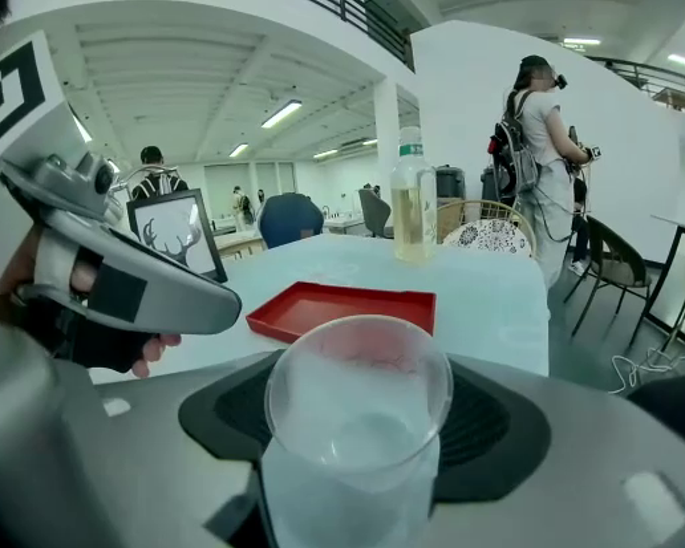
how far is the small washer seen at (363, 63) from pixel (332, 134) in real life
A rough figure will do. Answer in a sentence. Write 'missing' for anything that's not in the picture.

missing

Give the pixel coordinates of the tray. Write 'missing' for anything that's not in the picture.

(344, 309)

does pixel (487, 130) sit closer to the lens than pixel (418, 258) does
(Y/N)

N

